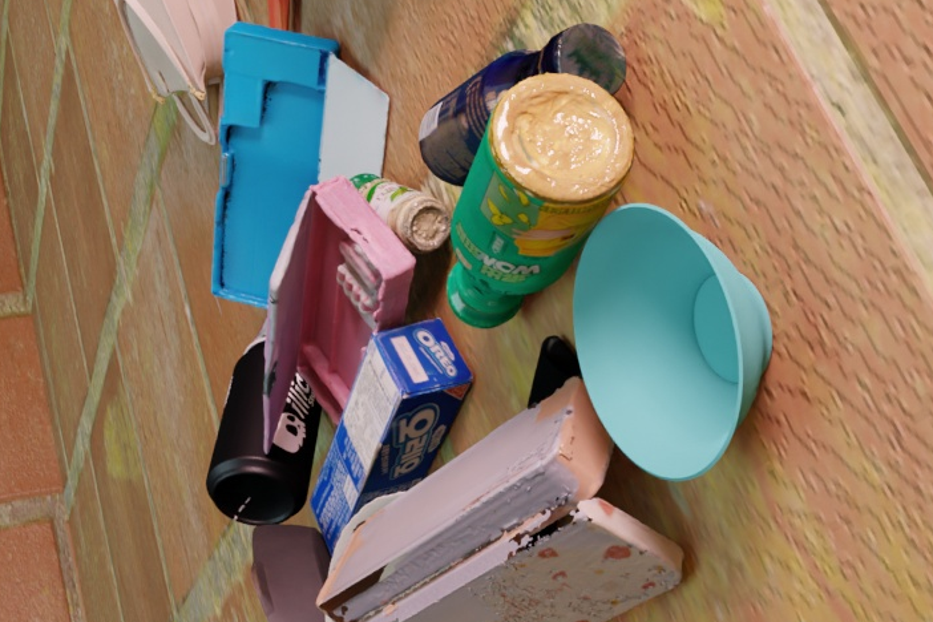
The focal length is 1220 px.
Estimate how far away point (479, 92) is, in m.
0.625
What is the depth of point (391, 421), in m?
0.842
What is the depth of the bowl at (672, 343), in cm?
54.3
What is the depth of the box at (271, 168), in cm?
97.7
